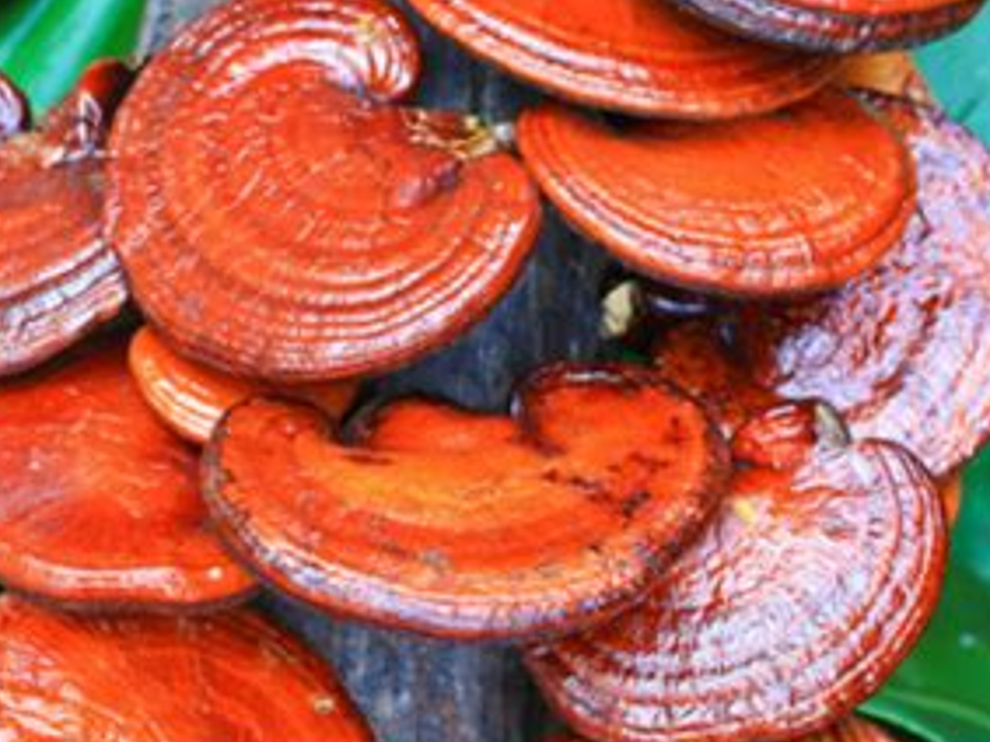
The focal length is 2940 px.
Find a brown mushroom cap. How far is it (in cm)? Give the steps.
Position in the image: (470, 505)
Edges: (218, 519), (722, 477)
Size in the image = √((722 - 218)² + (519 - 477)²) = 506 px
Physical size ≈ 10.7 cm
Distance from the camera = focal length · physical size / size in the image = 2940 · 10.7 / 506 = 62.2 cm
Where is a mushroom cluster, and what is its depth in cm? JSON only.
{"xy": [414, 225], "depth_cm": 64.1}
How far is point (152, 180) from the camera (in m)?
0.662
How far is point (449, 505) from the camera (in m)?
0.625
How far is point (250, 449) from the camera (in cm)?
63.0
